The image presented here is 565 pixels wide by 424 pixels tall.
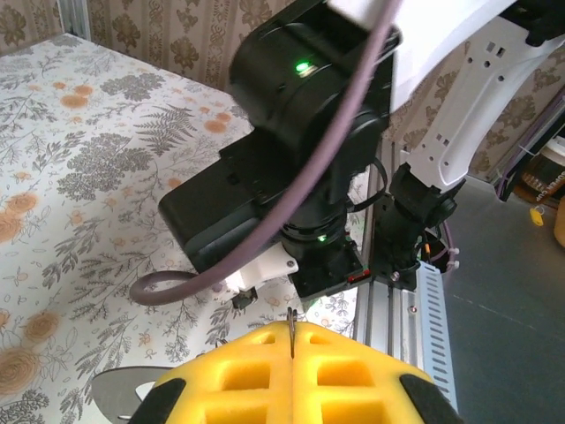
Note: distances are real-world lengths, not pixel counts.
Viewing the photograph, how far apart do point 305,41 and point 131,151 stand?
0.442 metres

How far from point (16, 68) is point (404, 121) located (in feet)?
2.479

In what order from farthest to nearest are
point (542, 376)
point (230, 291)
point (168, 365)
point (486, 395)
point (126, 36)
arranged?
point (126, 36) > point (542, 376) > point (486, 395) > point (168, 365) > point (230, 291)

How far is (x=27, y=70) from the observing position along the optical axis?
0.607 meters

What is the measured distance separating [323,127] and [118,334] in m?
0.308

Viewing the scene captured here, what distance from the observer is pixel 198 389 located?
61 mm

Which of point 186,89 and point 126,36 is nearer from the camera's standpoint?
point 186,89

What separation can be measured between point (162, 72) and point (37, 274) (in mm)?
514

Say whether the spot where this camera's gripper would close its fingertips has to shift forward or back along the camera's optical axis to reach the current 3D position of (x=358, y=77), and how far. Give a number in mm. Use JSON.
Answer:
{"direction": "forward", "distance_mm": 61}

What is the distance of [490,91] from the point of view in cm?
33.2

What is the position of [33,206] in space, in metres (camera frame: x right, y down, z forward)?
(-0.312, -0.008, 0.420)

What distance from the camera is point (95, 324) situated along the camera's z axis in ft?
1.136

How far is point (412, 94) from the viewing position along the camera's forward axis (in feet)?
2.336

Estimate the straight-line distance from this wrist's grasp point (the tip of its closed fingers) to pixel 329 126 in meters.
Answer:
0.105

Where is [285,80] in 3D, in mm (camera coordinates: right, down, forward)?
(0, -63, 165)

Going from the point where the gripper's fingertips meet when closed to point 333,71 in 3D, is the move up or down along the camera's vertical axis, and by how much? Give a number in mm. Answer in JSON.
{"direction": "up", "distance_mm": 100}

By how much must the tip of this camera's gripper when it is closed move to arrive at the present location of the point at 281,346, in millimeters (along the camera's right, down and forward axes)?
(-3, -5, -18)

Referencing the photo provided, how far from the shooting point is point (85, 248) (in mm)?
400

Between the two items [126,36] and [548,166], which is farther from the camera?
[126,36]

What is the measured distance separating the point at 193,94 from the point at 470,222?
1.967 feet

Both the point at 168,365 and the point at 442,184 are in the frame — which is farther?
the point at 442,184

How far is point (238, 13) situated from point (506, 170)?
2.156 ft

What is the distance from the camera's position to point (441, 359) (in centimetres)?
42.8

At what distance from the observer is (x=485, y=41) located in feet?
1.022

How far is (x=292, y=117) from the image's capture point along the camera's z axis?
0.164 meters

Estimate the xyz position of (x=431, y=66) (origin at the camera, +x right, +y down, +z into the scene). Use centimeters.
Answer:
(8.6, -8.6, 20.2)

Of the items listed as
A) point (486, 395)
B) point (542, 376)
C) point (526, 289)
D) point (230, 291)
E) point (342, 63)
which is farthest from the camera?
point (526, 289)
